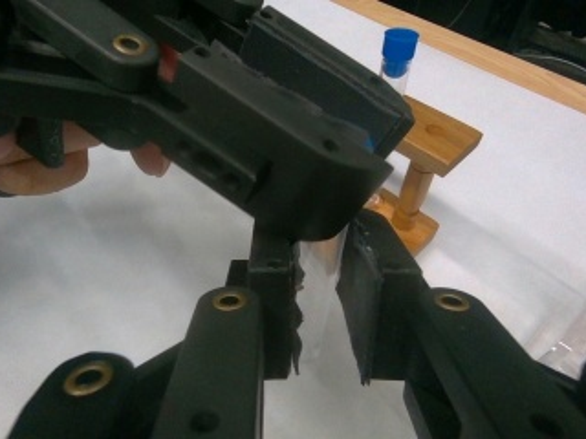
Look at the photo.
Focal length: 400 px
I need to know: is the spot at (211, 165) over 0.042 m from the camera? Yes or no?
Yes.

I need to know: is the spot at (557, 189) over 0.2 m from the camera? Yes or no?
Yes.

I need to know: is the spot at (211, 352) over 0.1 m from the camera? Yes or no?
No.

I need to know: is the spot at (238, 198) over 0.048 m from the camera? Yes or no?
Yes.

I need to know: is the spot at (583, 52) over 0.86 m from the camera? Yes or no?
Yes.

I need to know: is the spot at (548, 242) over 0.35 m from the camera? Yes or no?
No.

